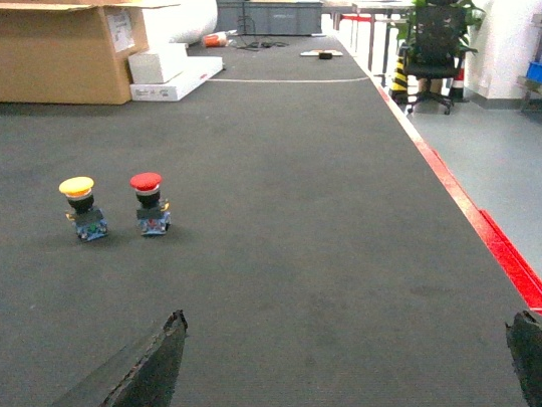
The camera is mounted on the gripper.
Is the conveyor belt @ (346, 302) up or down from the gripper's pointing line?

Move down.

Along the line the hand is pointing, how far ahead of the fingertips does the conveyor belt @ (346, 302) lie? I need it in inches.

10.3 inches ahead.

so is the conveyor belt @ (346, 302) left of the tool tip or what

no

